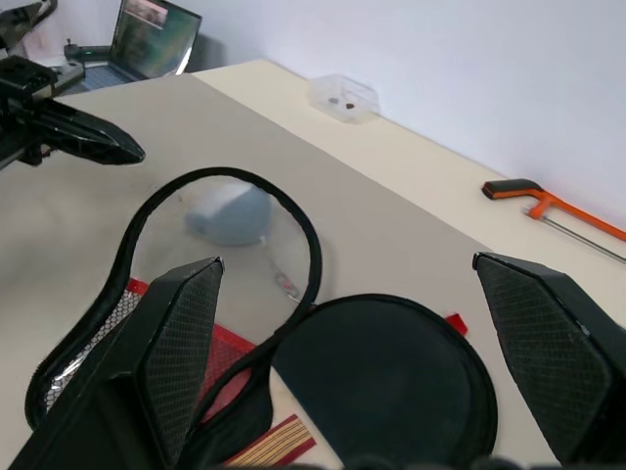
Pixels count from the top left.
The distance from the camera to the point at (505,329) is 0.090m.
The distance from the camera to the point at (60,75) is 0.257m.
The distance from the camera to the point at (542,287) is 0.076m.
The distance from the camera to the point at (270,301) is 0.358m.
